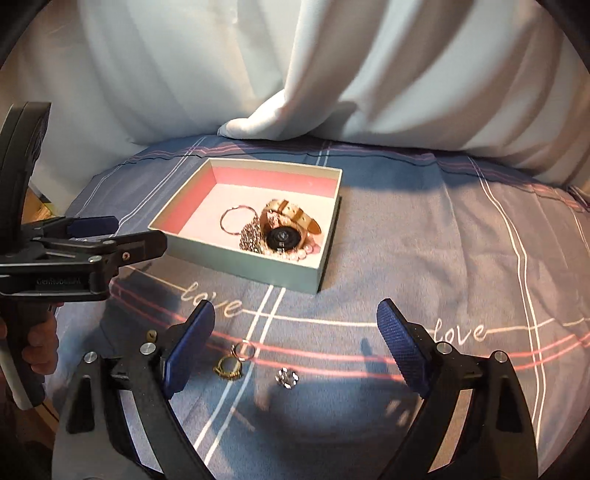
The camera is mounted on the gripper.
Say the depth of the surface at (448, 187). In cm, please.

Its depth is about 28.8 cm.

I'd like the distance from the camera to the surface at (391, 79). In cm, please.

I'd say 21.6 cm.

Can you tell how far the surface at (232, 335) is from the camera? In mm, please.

193 mm.

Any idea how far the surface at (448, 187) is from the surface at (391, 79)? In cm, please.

Close to 18.4 cm.

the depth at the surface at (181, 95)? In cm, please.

Maybe 37.6 cm.

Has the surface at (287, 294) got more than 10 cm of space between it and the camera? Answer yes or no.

Yes

